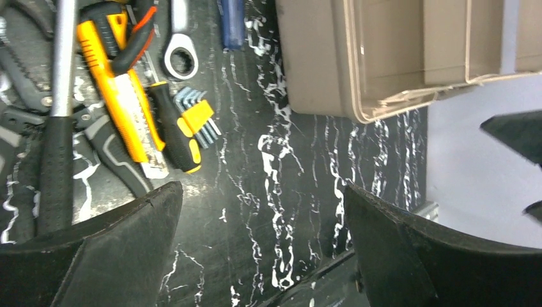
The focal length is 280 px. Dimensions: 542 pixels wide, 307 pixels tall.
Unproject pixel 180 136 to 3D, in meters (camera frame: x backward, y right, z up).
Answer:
(-0.242, -0.075, 0.017)

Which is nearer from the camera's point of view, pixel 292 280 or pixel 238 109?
pixel 238 109

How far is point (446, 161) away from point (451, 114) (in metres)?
0.121

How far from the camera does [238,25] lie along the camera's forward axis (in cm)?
28.3

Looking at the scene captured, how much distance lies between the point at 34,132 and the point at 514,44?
0.537 metres

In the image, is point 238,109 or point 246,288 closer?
point 238,109

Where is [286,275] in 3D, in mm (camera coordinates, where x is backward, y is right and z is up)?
(-380, 28, -165)

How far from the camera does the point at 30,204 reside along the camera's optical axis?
0.645 ft

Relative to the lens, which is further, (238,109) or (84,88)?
(238,109)

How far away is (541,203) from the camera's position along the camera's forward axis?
0.166 m

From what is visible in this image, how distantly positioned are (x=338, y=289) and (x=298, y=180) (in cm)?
22.8

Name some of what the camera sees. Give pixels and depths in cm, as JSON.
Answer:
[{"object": "table", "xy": [255, 269], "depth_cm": 34.2}, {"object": "hammer", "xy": [60, 64], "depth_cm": 18.4}, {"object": "yellow knife", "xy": [116, 84], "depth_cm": 21.3}, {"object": "silver wrench", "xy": [179, 59], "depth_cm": 25.8}]

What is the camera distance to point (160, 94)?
23.6cm

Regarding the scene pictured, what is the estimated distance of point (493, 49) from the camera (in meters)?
0.387

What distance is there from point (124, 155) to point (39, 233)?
0.252 ft

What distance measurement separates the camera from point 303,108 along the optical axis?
1.098 ft

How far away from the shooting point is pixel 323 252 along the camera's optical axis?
432 millimetres

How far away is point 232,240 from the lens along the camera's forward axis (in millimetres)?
316
